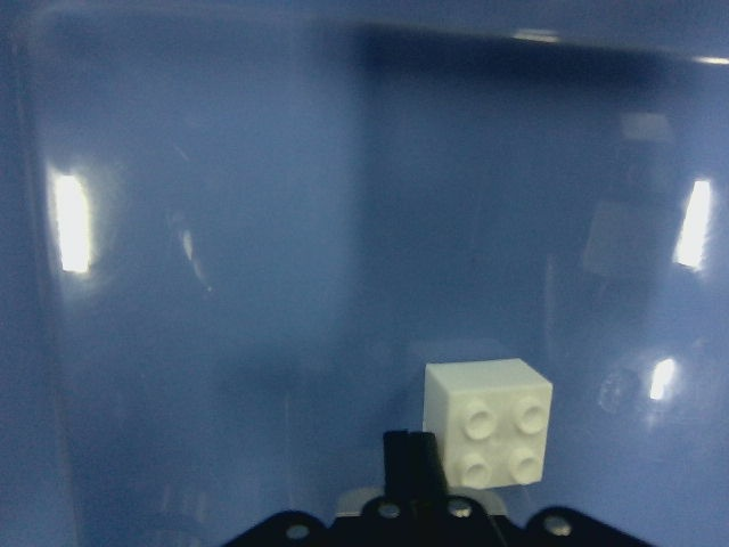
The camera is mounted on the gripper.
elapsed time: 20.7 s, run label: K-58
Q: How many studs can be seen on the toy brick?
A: There are four studs.
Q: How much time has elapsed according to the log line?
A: 20.7 s
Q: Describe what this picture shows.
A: A white toy brick with round studs lies in a shiny blue container, next to a dark gripper at the bottom edge of the view.
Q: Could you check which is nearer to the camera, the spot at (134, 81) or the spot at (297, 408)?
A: Of the spot at (134, 81) and the spot at (297, 408), the camera is closer to the spot at (134, 81).
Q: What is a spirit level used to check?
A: Whether a surface is level or upright
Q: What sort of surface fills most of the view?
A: It is a smooth, shiny blue surface with raised edges, like the inside of a tray or bin.
